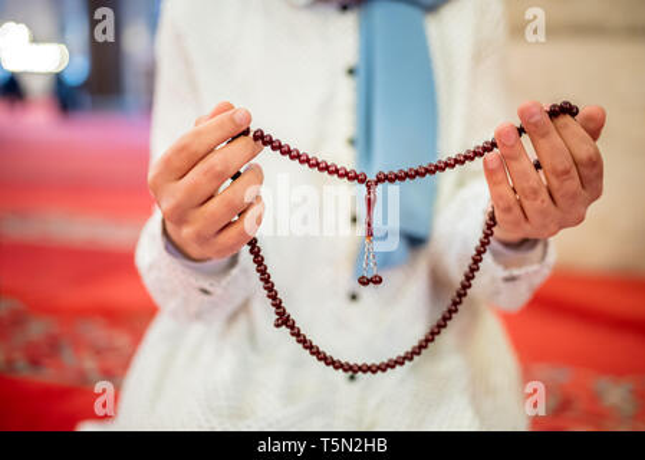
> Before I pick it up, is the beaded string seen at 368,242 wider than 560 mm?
No.
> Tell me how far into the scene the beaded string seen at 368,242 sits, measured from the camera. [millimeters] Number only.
586
